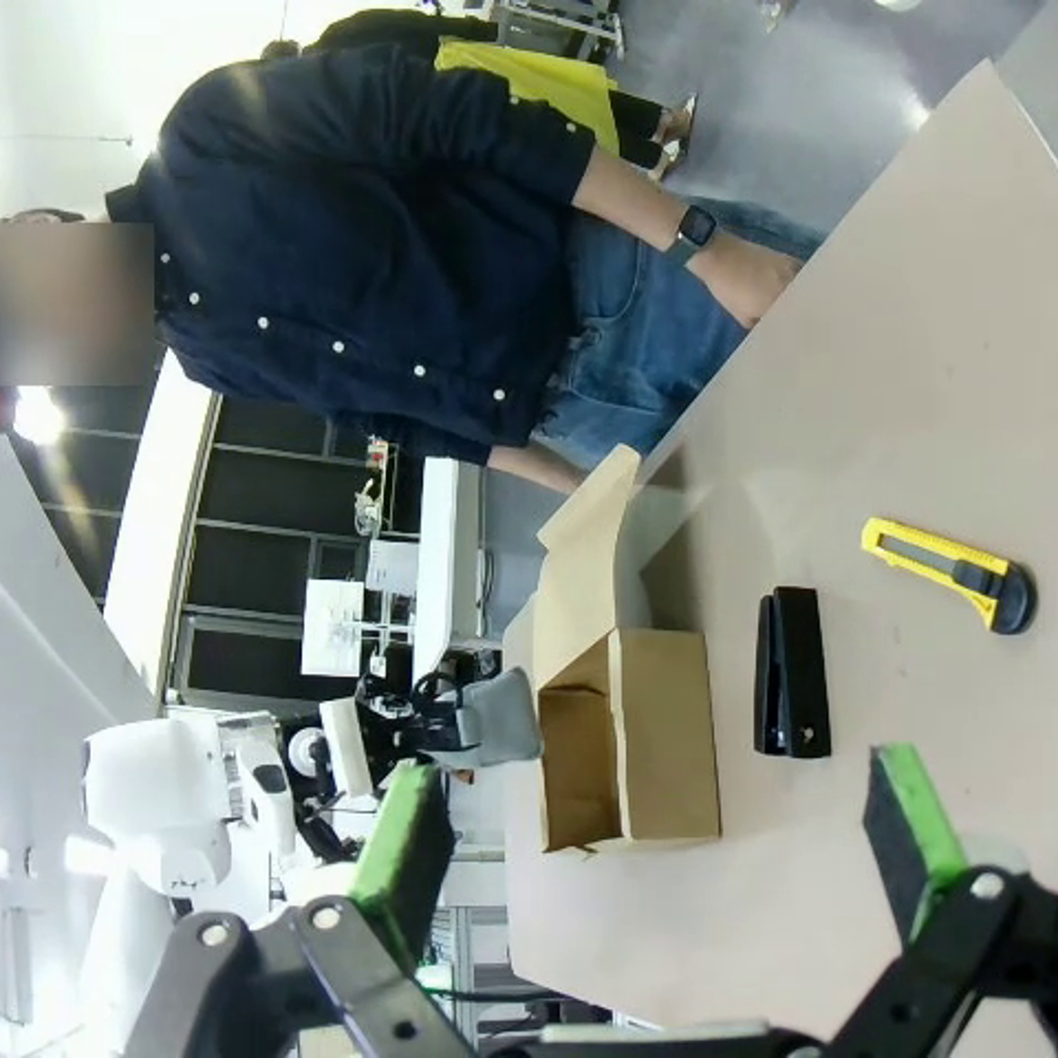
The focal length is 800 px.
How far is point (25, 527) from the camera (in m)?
2.800
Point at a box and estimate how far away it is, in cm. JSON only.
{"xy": [622, 684], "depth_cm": 65.2}
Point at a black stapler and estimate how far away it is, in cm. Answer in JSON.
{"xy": [792, 706], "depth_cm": 52.1}
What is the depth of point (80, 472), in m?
5.408
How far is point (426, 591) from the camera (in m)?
2.251
